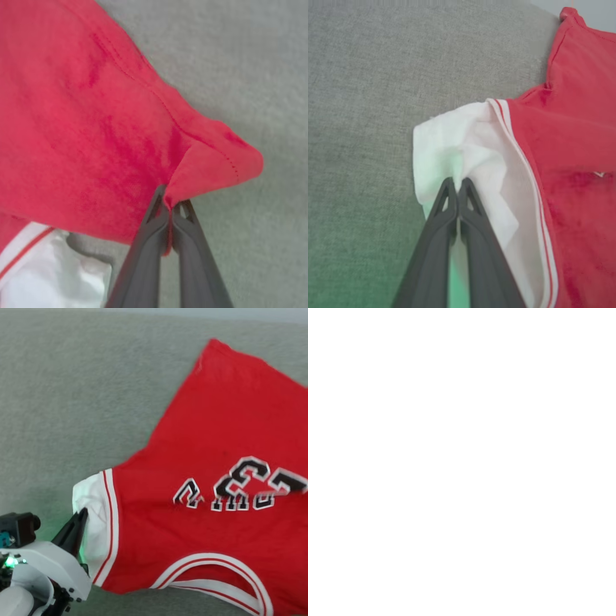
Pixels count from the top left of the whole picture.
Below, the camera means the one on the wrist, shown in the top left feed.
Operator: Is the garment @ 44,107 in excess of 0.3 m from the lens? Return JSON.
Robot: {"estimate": false}
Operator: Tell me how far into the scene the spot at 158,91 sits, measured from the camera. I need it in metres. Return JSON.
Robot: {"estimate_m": 0.142}
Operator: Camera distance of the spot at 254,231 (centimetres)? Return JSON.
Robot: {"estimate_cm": 14.4}
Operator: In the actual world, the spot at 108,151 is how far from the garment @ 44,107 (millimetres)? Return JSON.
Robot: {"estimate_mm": 54}
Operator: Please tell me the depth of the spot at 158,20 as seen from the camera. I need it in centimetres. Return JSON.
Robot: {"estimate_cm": 15.5}
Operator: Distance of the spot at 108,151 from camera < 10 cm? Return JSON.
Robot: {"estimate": false}
